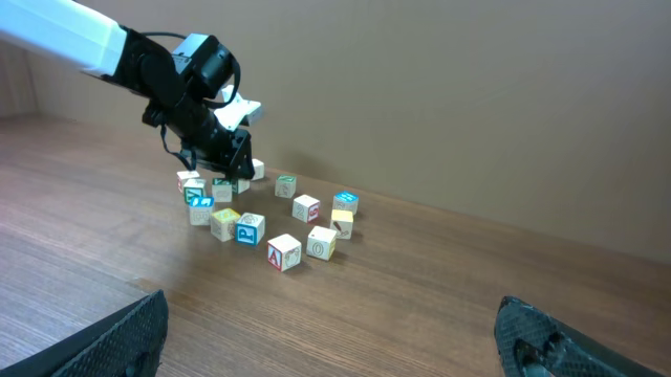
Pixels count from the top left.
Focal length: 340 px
Operator: In a left-right flipped copy of this picture, which side would the cream cube seen at <320, 249> be on relative to the blue-edged cube seen at <201, 204>, left or right?
A: right
B: left
Robot: B: left
Operator: Is the blue-edged cube seen at <201, 204> lost if only the left half of the frame is kept?
A: yes
B: no
Robot: B: no
